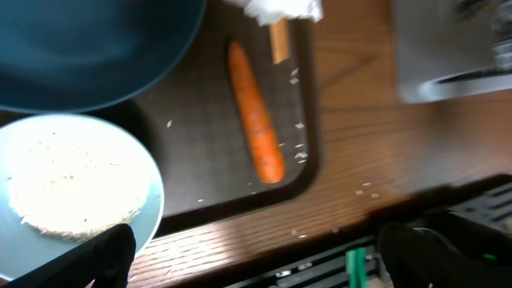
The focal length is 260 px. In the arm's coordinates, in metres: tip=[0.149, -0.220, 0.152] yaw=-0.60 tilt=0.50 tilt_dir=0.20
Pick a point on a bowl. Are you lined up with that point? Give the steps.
Bowl: pixel (29, 249)
Spot straight below the gripper: (195, 163)
Error right in the image ≈ -0.123 m
Error up in the image ≈ -0.055 m
Image right, in the arm's axes = (cos(yaw), sin(yaw)) = (cos(-0.60), sin(-0.60)) = (0.825, -0.565)
Image up, in the arm's axes = (-sin(yaw), cos(yaw)) = (0.565, 0.825)
Move = error right * image right + error up * image up = -0.123 * (0.825, -0.565) + (-0.055) * (0.565, 0.825) = (-0.133, 0.024) m
New position = tip + move = (0.149, -0.220) + (-0.133, 0.024) = (0.016, -0.196) m
Distance to move = sqrt((-0.133)^2 + 0.024^2) = 0.135 m
Lined up (within 0.02 m)? 0.135 >= 0.02, so no
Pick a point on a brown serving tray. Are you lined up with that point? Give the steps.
Brown serving tray: pixel (180, 117)
Spot straight below the gripper: (195, 163)
Error right in the image ≈ -0.013 m
Error up in the image ≈ 0.043 m
Image right, in the arm's axes = (cos(yaw), sin(yaw)) = (cos(-0.60), sin(-0.60)) = (0.825, -0.565)
Image up, in the arm's axes = (-sin(yaw), cos(yaw)) = (0.565, 0.825)
Move = error right * image right + error up * image up = -0.013 * (0.825, -0.565) + 0.043 * (0.565, 0.825) = (0.014, 0.043) m
New position = tip + move = (0.149, -0.220) + (0.014, 0.043) = (0.163, -0.177) m
Distance to move = sqrt(0.014^2 + 0.043^2) = 0.045 m
Lined up (within 0.02 m)? 0.045 >= 0.02, so no
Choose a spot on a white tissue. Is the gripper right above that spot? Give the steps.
White tissue: pixel (308, 11)
Spot straight below the gripper: (195, 163)
Error right in the image ≈ 0.094 m
Error up in the image ≈ 0.137 m
Image right, in the arm's axes = (cos(yaw), sin(yaw)) = (cos(-0.60), sin(-0.60)) = (0.825, -0.565)
Image up, in the arm's axes = (-sin(yaw), cos(yaw)) = (0.565, 0.825)
Move = error right * image right + error up * image up = 0.094 * (0.825, -0.565) + 0.137 * (0.565, 0.825) = (0.155, 0.060) m
New position = tip + move = (0.149, -0.220) + (0.155, 0.060) = (0.304, -0.160) m
Distance to move = sqrt(0.155^2 + 0.060^2) = 0.166 m
Lined up (within 0.02 m)? 0.166 >= 0.02, so no
